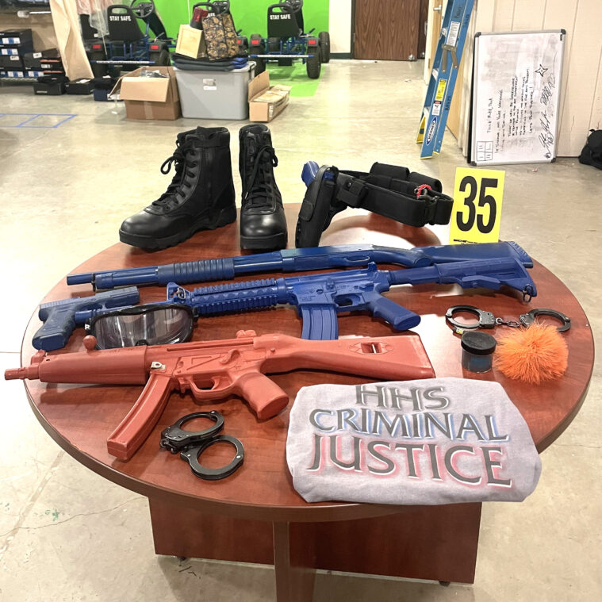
Which of the clear goggle lens near (142, 326) and the blue training rifle near (343, 292) is the physically bigger object? Answer: blue training rifle
is the orange pom-pom keychain near (532, 354) thinner than 0.2 m across Answer: Yes.
Give the depth of the blue training rifle near (343, 292) relative to the camera. I need it in m. Digits only. Answer: 1.79
Tell me how far it is between the clear goggle lens near (142, 326) and the orange pom-pom keychain near (532, 354). I need it in m. Digits only. Answer: 0.66
